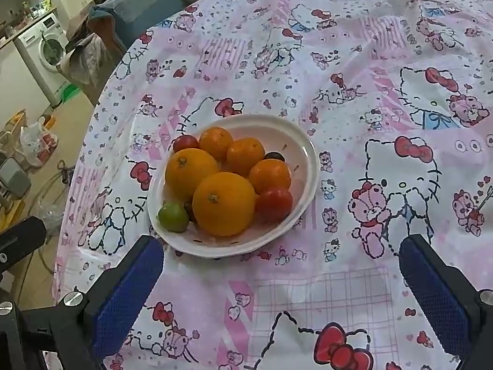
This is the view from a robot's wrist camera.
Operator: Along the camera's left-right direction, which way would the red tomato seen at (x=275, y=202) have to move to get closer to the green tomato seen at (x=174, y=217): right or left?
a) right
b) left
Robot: b
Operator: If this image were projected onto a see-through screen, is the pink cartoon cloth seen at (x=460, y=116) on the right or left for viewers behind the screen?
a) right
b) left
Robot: b
